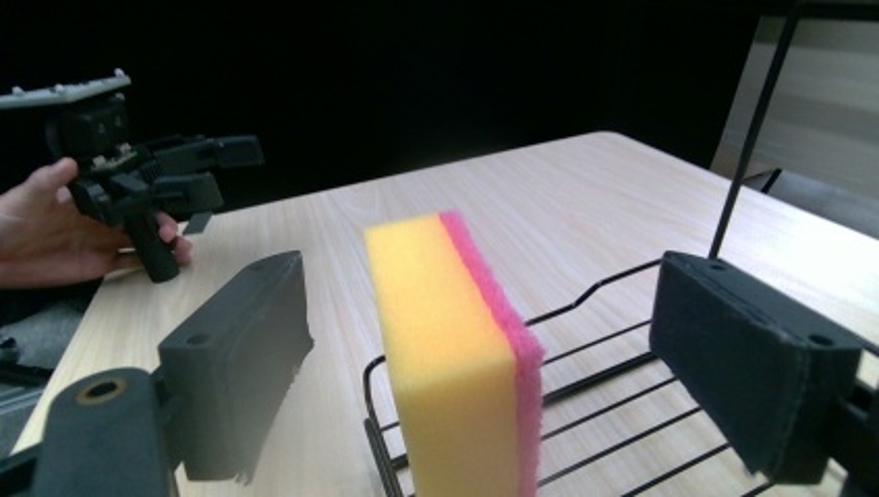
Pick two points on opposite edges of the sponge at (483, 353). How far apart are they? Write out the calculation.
Actual span ≈ 3.1 cm
Opposite edges: (387, 371), (540, 344)
Span in pixels = √((540 - 387)² + (371 - 344)²) = 155 px
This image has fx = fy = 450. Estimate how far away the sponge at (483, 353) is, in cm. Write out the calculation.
Distance from the camera = focal length · actual span / span in pixels = 450 · 3.1 / 155 = 9.0 cm
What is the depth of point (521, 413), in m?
0.09
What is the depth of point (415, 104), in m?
0.84
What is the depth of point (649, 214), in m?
0.40
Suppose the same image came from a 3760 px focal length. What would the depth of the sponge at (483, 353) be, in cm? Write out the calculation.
Distance from the camera = focal length · actual span / span in pixels = 3760 · 3.1 / 155 = 75.2 cm
